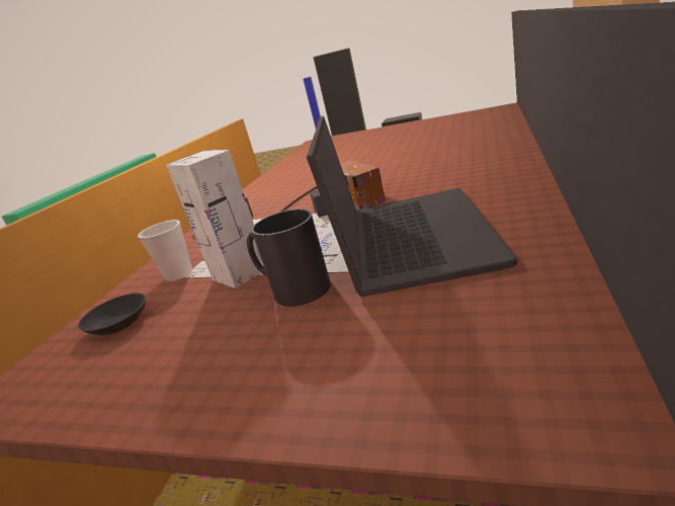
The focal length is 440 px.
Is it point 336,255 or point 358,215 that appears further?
point 358,215

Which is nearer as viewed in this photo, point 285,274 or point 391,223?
point 285,274

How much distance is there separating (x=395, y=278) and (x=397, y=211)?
24.9cm

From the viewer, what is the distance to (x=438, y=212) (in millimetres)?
769

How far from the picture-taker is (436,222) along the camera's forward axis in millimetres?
732

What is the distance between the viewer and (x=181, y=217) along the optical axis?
4.652 feet

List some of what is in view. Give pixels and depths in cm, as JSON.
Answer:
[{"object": "bowl", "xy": [113, 315], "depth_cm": 71.9}, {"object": "mug", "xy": [290, 256], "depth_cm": 58.7}, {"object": "laptop", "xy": [404, 231], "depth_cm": 72.7}, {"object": "box", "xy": [217, 214], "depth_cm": 66.7}]

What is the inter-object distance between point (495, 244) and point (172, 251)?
53.7 cm

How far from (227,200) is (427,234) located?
0.32m

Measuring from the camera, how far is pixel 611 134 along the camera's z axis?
420 millimetres

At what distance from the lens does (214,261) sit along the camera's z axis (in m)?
0.72

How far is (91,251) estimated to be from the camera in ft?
3.59

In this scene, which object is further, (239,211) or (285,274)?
(239,211)

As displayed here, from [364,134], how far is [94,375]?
127.9 centimetres

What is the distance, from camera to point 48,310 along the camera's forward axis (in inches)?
38.61

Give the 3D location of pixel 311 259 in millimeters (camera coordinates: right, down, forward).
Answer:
(-36, 9, 602)

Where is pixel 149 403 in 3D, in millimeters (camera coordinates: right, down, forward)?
(-213, 170, 504)

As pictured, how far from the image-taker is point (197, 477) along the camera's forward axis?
1.26 m
